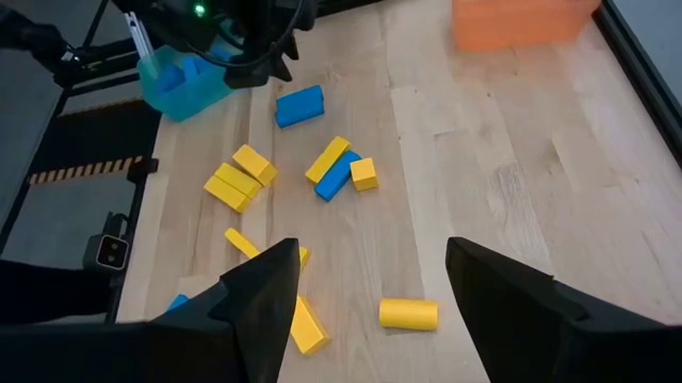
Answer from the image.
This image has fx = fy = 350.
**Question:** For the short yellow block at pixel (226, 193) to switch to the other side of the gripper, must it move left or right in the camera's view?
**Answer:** Right.

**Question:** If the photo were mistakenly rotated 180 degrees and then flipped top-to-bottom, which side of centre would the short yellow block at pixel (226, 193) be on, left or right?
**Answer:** Right.

